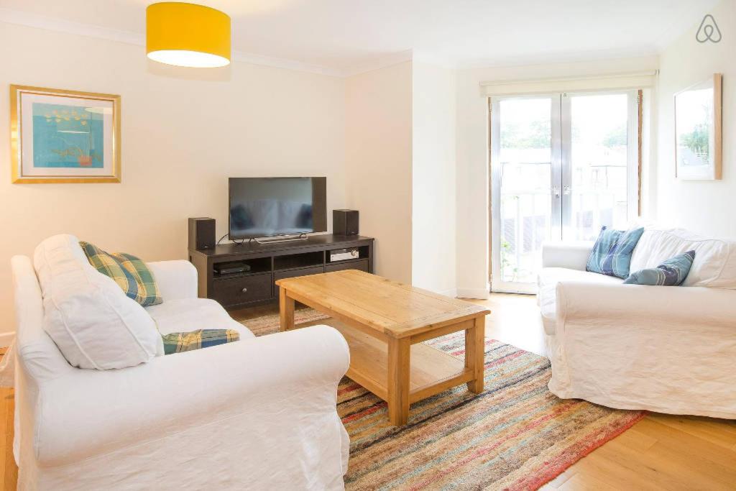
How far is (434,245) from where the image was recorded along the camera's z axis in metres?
4.96

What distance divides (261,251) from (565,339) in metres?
2.57

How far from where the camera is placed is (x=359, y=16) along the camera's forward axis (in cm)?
366

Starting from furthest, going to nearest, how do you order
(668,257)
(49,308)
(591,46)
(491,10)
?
(591,46) → (491,10) → (668,257) → (49,308)

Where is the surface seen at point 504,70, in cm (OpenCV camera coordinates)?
(132, -169, 490)

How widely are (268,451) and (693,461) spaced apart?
5.84 feet

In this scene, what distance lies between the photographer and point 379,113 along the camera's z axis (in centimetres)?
493

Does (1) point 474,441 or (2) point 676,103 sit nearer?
(1) point 474,441

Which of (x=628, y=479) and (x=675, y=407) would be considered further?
(x=675, y=407)

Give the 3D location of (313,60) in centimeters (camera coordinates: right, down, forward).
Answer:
(-52, -177, 486)

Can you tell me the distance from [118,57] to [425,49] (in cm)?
255

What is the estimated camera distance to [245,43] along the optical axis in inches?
170

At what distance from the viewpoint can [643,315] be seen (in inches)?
98.6

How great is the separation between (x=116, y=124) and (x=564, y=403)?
3722mm

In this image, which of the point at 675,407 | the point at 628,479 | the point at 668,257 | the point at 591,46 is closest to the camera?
the point at 628,479

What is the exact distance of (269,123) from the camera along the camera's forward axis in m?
4.84

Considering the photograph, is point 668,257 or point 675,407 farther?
point 668,257

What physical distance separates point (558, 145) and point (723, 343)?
9.67 feet

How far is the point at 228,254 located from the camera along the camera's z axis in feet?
13.4

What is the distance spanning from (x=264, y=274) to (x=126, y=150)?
1482mm

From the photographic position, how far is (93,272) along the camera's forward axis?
1.70m

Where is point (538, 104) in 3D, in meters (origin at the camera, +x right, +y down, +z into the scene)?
(1.67, -1.38, 4.97)

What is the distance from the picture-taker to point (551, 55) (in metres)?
4.70
